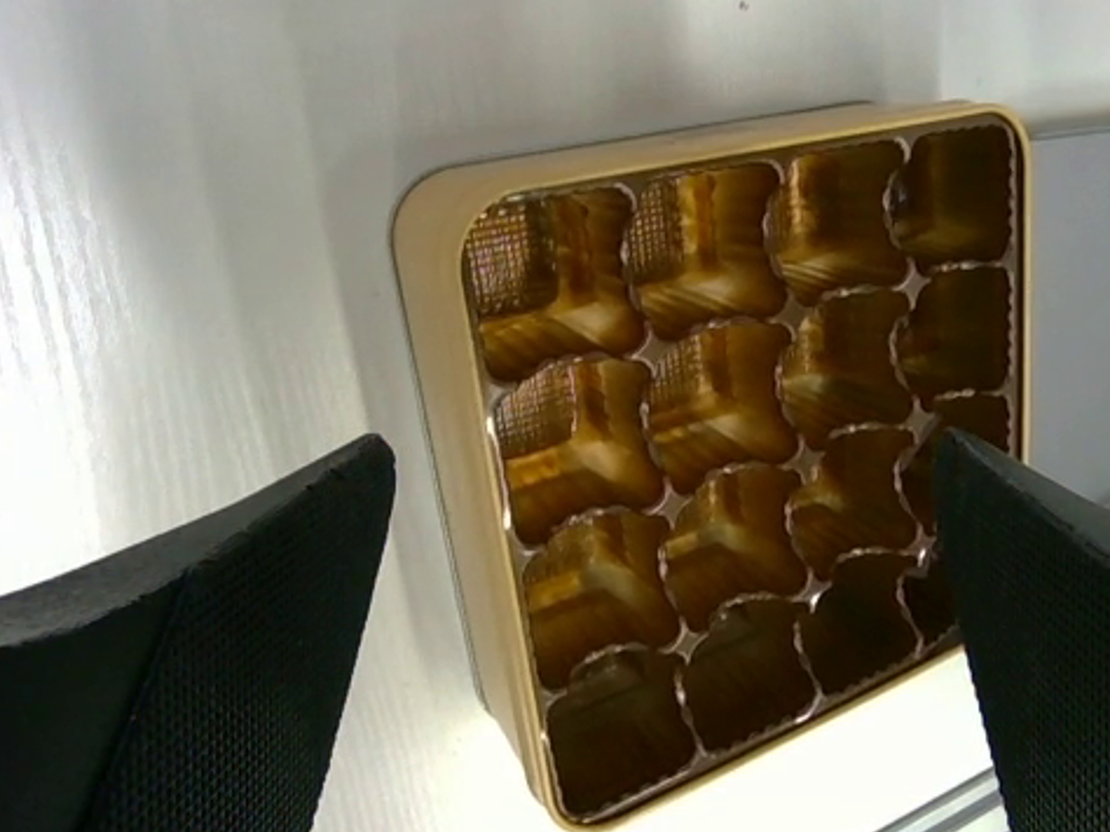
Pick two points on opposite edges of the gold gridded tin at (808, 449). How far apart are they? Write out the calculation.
Actual span: about 18.2 cm
Edges: (446, 509), (1024, 415)
Span in pixels = sqrt((1024 - 446)^2 + (509 - 415)^2) = 586 px
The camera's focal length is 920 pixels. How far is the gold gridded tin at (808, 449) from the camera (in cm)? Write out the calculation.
Distance from the camera = focal length * actual span / span in pixels = 920 * 18.2 / 586 = 28.6 cm
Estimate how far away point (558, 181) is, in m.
0.20
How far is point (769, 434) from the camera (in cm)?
26.8
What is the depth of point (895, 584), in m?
0.29
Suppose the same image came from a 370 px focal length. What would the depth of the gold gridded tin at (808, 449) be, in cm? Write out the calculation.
Distance from the camera = focal length * actual span / span in pixels = 370 * 18.2 / 586 = 11.5 cm
